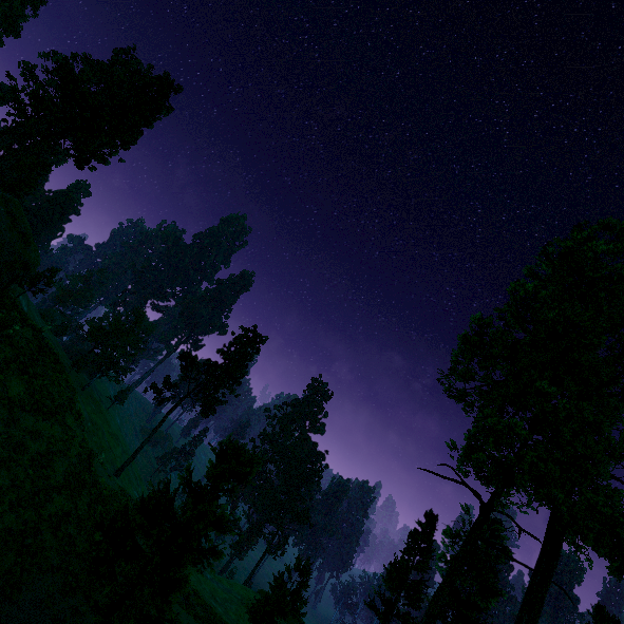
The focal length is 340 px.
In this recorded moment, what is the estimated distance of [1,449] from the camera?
38.7 feet

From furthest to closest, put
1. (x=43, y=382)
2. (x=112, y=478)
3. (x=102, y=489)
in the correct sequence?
(x=112, y=478), (x=102, y=489), (x=43, y=382)

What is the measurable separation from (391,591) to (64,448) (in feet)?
126

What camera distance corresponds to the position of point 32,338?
15.4 meters

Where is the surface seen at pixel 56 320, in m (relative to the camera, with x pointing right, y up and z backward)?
(-52.84, -1.71, -68.52)

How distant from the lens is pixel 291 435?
71710mm

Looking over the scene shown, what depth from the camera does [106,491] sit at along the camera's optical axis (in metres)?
20.5

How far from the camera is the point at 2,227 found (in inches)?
461

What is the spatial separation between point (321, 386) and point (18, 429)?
2734 inches

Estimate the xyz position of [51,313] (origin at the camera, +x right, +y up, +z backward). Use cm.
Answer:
(-5389, -19, -6839)

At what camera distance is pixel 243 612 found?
36.1 meters

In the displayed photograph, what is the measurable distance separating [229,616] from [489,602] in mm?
25109

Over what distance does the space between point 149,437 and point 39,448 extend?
2885 centimetres

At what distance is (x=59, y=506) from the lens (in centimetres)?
1390

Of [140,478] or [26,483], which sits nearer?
[26,483]

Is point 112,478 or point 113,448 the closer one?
point 112,478

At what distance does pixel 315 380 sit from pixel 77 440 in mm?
65573

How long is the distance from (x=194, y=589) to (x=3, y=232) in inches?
1247

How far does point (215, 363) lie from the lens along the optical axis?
47.5 meters

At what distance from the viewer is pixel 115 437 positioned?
165 feet

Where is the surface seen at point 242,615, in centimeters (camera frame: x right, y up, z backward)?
(-725, -3122, -3554)

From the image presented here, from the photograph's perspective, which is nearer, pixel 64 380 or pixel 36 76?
pixel 64 380

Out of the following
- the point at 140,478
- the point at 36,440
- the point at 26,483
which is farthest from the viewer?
the point at 140,478
